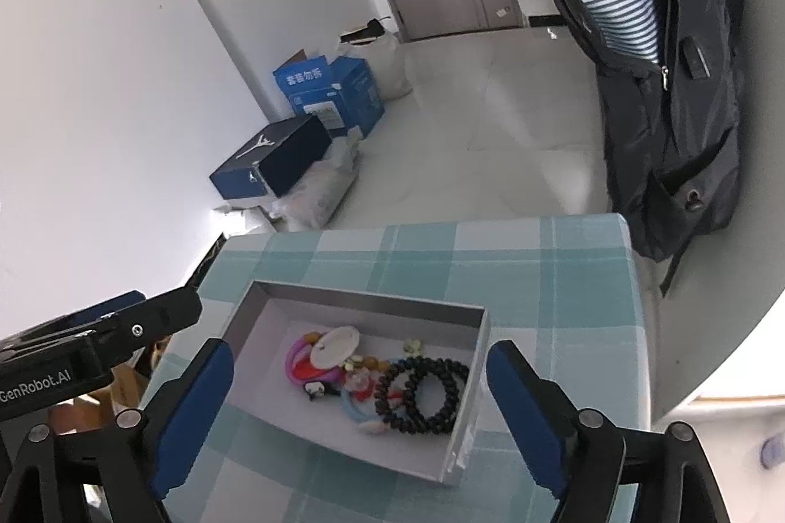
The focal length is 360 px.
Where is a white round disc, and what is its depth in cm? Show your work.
Position in the image: (337, 343)
Edge pixels: (313, 365), (356, 329)
Apparent size = sqrt((356 - 313)^2 + (365 - 329)^2) = 56 px
Real size: about 4.2 cm
Depth = focal length * real size / apparent size = 360 * 4.2 / 56 = 27.0 cm
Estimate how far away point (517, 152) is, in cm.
102.1
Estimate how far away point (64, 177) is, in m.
0.703
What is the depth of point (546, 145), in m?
0.989
